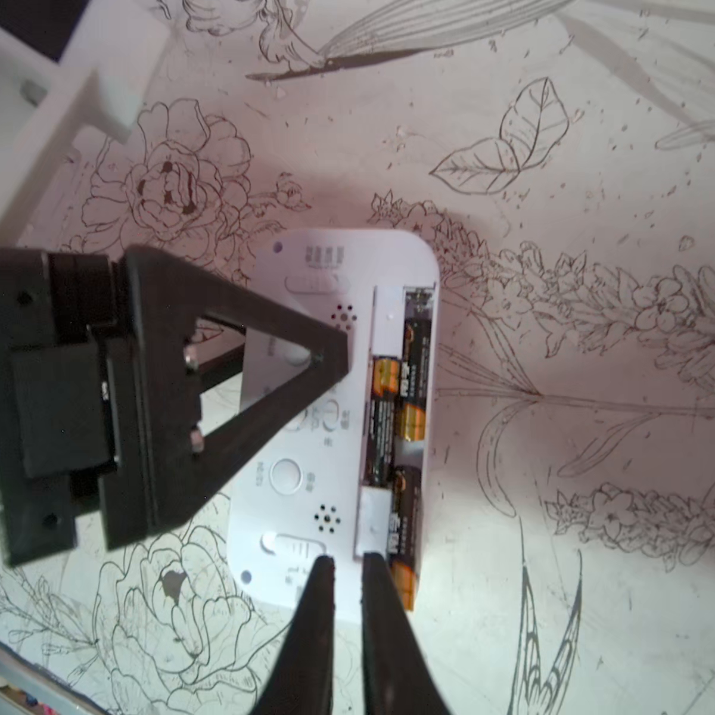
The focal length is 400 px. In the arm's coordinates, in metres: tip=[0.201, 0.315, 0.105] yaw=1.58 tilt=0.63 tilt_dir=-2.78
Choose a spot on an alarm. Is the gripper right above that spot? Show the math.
Alarm: pixel (330, 445)
Where the gripper would land: (383, 519)
Error right in the image ≈ -0.019 m
Error up in the image ≈ 0.024 m
Image right, in the arm's axes = (cos(yaw), sin(yaw)) = (cos(1.58), sin(1.58)) = (-0.009, 1.000)
Image up, in the arm's axes = (-sin(yaw), cos(yaw)) = (-1.000, -0.009)
Move = error right × image right + error up × image up = -0.019 × (-0.009, 1.000) + 0.024 × (-1.000, -0.009) = (-0.024, -0.019) m
New position = tip + move = (0.201, 0.315) + (-0.024, -0.019) = (0.177, 0.296) m
Length of the move = √((-0.024)² + (-0.019)²) = 0.031 m
Lined up (within 0.02 m)? 0.031 ≥ 0.02, so no
